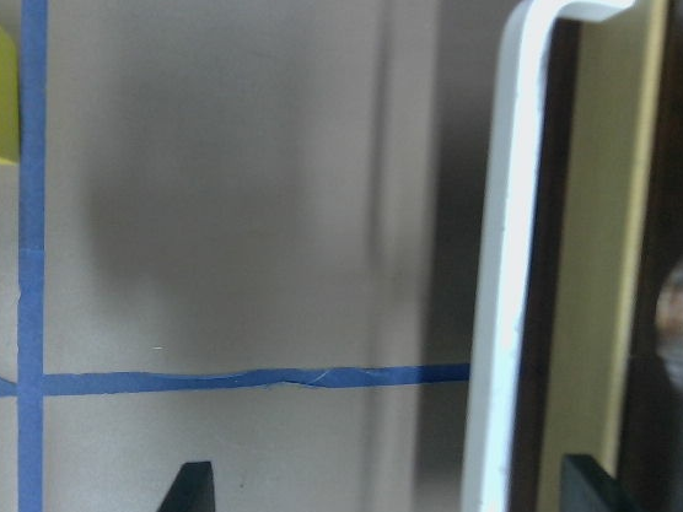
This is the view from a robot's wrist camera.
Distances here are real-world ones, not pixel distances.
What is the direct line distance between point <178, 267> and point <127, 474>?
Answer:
10.5cm
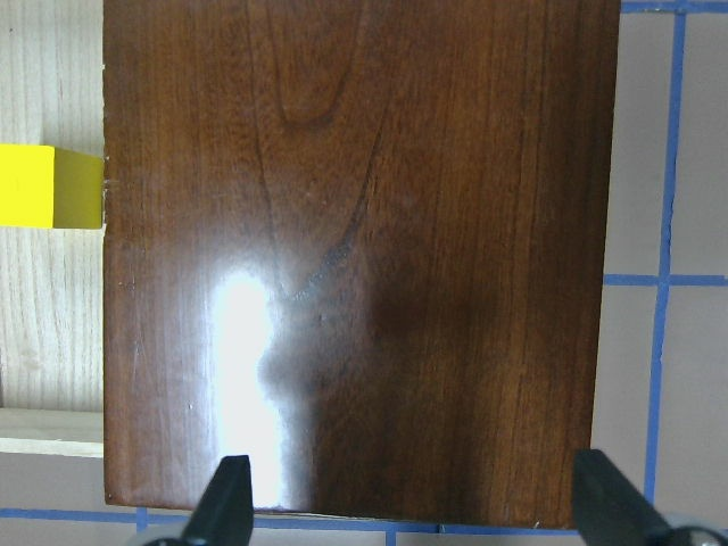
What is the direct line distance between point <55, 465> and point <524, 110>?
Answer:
53.4cm
